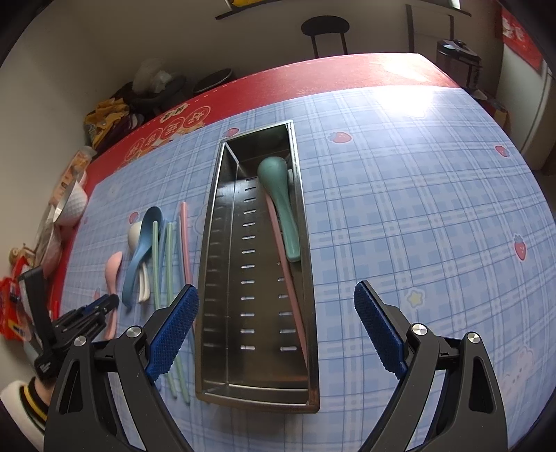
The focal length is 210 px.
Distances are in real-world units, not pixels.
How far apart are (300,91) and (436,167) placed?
0.885 ft

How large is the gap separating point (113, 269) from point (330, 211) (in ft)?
1.049

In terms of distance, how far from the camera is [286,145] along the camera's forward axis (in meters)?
0.257

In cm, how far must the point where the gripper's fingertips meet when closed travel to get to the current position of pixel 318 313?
6.3

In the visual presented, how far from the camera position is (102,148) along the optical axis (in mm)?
659

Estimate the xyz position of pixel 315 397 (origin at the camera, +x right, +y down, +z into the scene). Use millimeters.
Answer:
(26, 107, 106)

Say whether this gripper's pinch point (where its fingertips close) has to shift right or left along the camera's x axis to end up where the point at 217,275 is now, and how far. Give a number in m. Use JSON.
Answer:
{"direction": "left", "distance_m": 0.054}

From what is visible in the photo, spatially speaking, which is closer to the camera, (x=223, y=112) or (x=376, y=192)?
(x=376, y=192)

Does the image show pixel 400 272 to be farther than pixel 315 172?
No

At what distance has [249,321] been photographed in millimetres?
183

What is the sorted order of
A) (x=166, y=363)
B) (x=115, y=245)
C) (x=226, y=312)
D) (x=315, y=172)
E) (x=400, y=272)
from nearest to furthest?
(x=166, y=363)
(x=400, y=272)
(x=226, y=312)
(x=315, y=172)
(x=115, y=245)

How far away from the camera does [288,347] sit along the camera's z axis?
6.38 inches

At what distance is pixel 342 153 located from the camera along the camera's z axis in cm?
23.6

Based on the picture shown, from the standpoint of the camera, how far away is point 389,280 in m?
0.161

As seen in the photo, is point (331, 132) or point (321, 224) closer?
point (321, 224)

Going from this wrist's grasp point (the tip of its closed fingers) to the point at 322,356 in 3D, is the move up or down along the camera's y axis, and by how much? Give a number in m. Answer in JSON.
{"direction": "down", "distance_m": 0.066}

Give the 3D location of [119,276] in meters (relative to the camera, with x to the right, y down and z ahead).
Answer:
(-0.241, 0.071, 0.265)

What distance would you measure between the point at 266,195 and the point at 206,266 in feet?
0.335

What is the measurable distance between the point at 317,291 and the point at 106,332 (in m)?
0.310

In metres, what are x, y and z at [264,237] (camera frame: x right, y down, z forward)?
(-0.010, 0.007, 0.217)

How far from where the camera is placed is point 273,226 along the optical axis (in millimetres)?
213

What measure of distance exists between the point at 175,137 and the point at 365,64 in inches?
17.72

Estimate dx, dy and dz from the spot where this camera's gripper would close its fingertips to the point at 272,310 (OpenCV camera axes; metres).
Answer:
(-0.003, 0.034, 0.052)

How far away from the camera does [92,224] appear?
0.377 m

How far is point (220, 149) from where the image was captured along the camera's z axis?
0.246 metres

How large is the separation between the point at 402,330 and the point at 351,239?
0.126m

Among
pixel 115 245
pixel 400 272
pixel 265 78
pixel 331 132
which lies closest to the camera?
pixel 400 272
